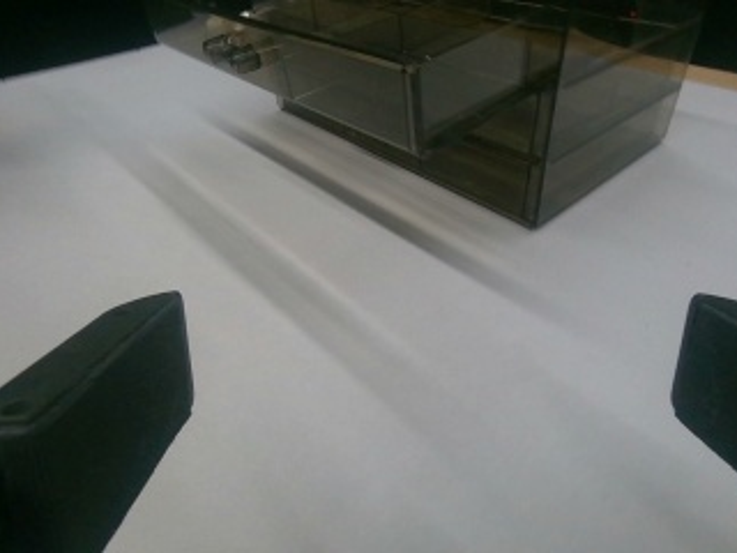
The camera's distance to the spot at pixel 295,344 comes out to 8 inches.
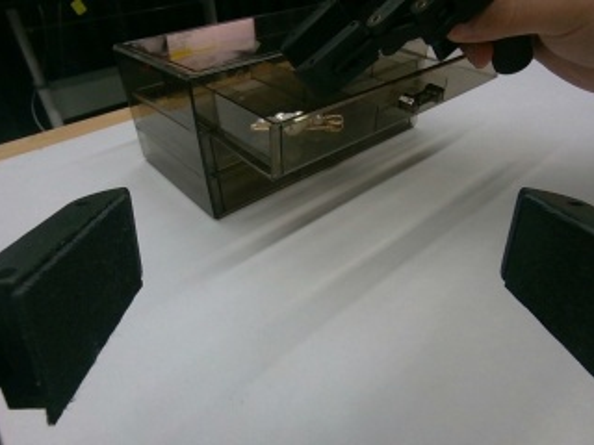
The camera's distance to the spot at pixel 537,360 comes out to 8 inches.
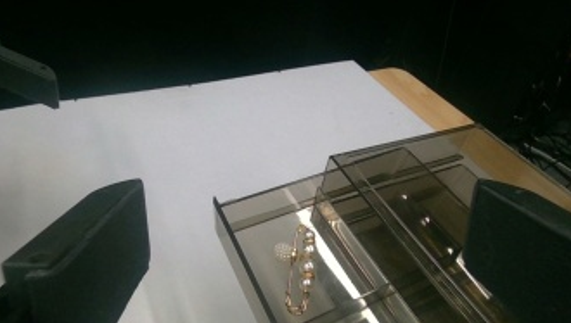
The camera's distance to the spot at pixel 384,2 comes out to 45 inches.
